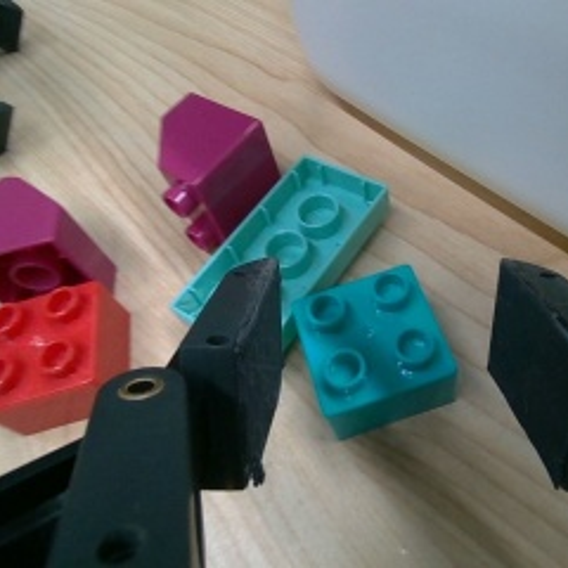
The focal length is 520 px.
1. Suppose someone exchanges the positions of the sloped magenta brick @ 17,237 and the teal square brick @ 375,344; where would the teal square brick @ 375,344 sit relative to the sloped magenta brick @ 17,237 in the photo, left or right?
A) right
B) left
B
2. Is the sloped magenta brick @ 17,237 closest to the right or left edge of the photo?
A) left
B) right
A
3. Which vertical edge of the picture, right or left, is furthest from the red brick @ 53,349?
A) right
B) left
A
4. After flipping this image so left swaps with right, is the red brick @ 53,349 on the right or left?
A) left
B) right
B
